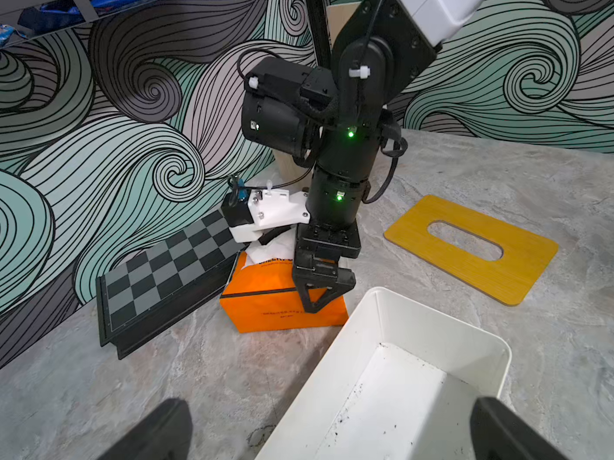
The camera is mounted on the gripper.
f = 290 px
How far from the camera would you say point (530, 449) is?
63 millimeters.

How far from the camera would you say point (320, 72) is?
265 millimeters.

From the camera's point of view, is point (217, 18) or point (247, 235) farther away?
Point (217, 18).

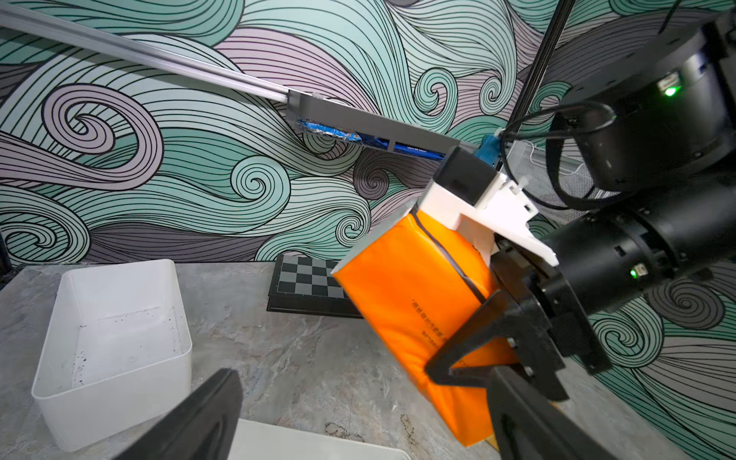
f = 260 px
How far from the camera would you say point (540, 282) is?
155 millimeters.

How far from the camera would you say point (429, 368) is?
190 millimeters.

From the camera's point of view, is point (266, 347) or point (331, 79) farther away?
Point (331, 79).

